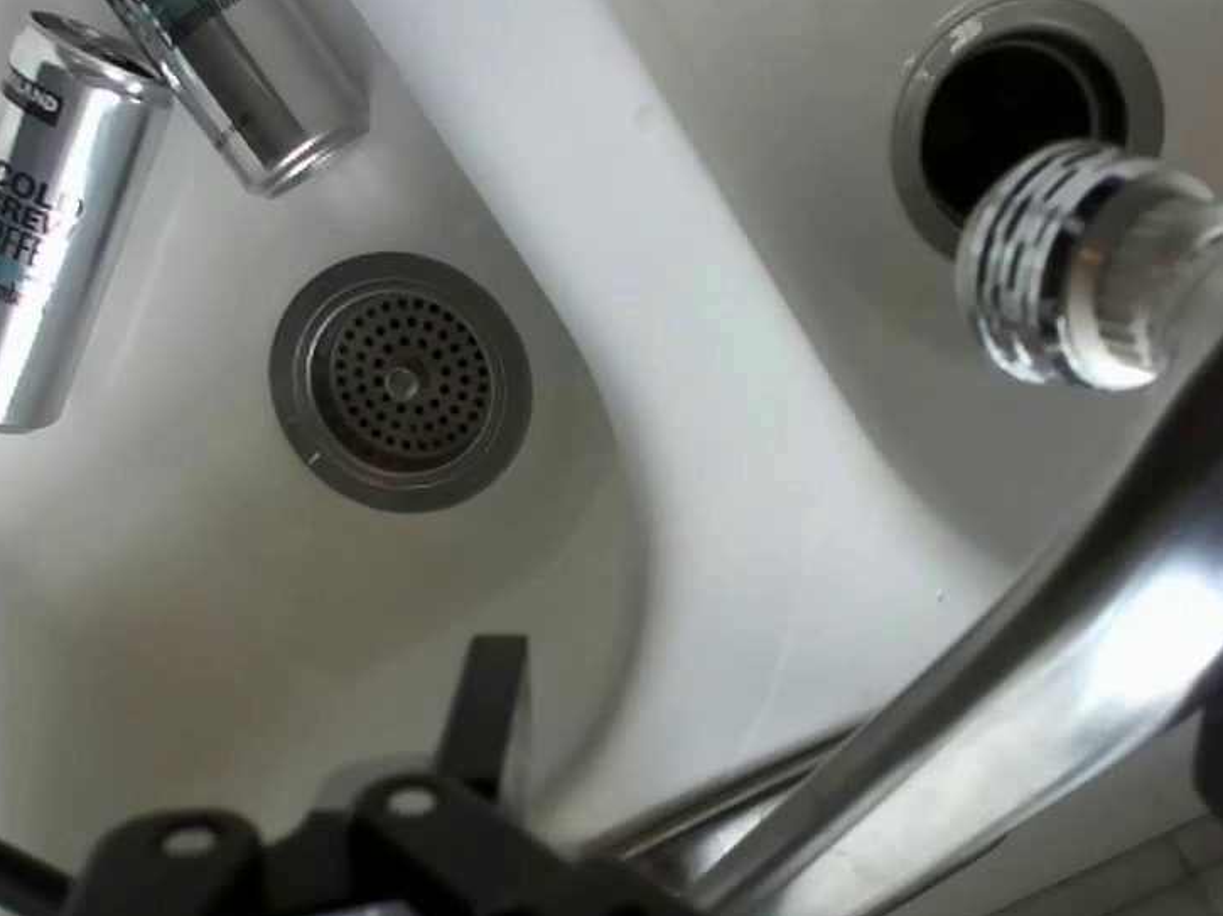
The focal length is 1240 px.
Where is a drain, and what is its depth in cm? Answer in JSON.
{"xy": [999, 112], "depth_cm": 54.5}
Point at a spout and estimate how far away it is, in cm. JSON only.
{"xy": [1102, 650], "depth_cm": 15.9}
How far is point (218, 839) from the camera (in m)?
0.108
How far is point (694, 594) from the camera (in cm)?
34.3
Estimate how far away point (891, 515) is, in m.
0.336
